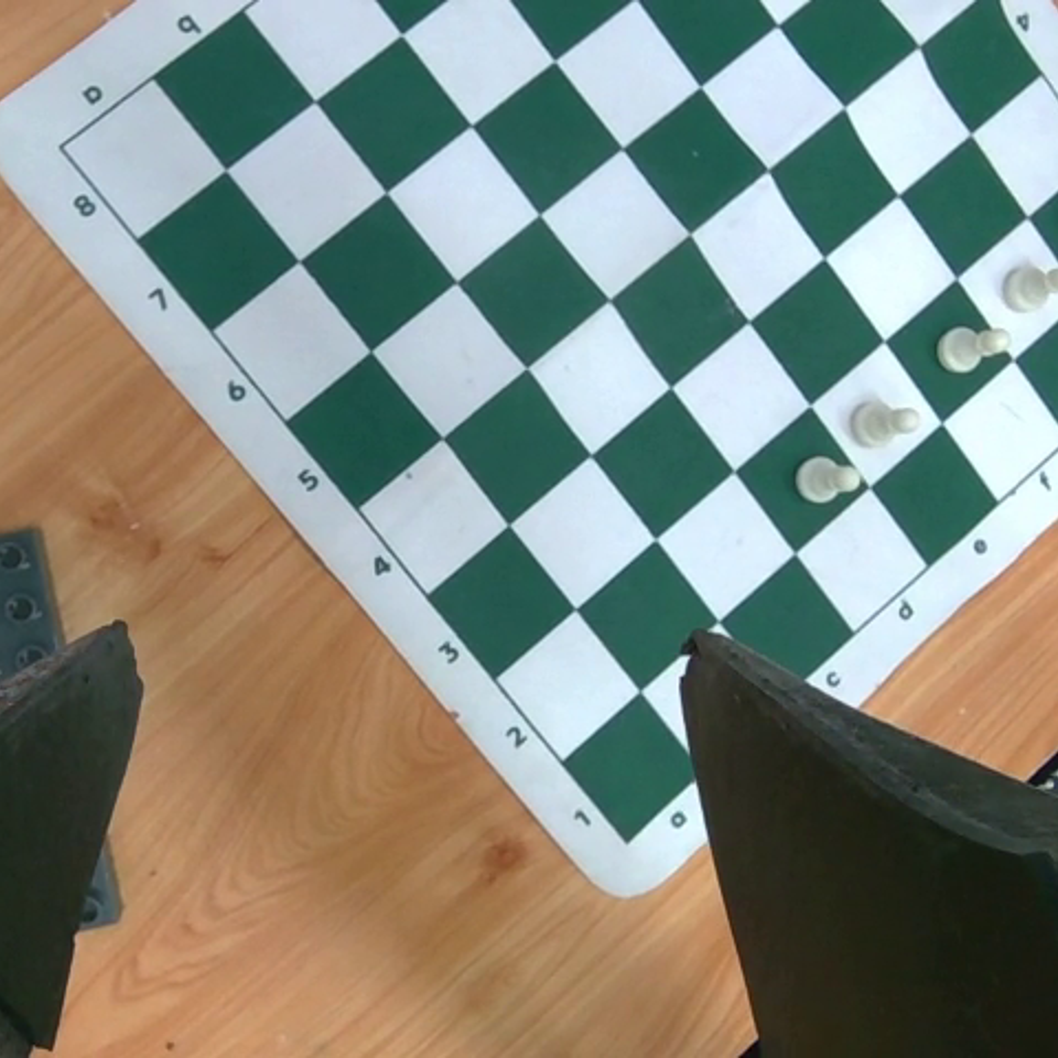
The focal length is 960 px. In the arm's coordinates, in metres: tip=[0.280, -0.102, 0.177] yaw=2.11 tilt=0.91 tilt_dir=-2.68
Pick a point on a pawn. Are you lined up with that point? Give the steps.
Pawn: at (825, 479)
Spot straight below the gripper: (359, 598)
Gap right in the image ≈ 0.161 m
Gap up in the image ≈ 0.043 m
Image right, in the arm's axes = (cos(yaw), sin(yaw)) = (cos(2.11), sin(2.11)) = (-0.513, 0.858)
Image up, in the arm's axes = (-sin(yaw), cos(yaw)) = (-0.858, -0.513)
Move = gap right * image right + gap up * image up = 0.161 * (-0.513, 0.858) + 0.043 * (-0.858, -0.513) = (-0.119, 0.116) m
Target = tip + move = (0.280, -0.102) + (-0.119, 0.116) = (0.161, 0.014) m
Length of the move = sqrt((-0.119)^2 + 0.116^2) = 0.166 m
Lined up (within 0.02 m)? 0.166 >= 0.02, so no
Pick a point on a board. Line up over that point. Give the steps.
Board: at (527, 252)
Spot straight below the gripper: (359, 598)
Gap right in the image ≈ 0.055 m
Gap up in the image ≈ 0.117 m
Image right, in the arm's axes = (cos(yaw), sin(yaw)) = (cos(2.11), sin(2.11)) = (-0.513, 0.858)
Image up, in the arm's axes = (-sin(yaw), cos(yaw)) = (-0.858, -0.513)
Move = gap right * image right + gap up * image up = 0.055 * (-0.513, 0.858) + 0.117 * (-0.858, -0.513) = (-0.129, -0.013) m
Target = tip + move = (0.280, -0.102) + (-0.129, -0.013) = (0.151, -0.115) m
Length of the move = sqrt((-0.129)^2 + (-0.013)^2) = 0.130 m
Lined up before moving (within 0.02 m)? 0.130 >= 0.02, so no
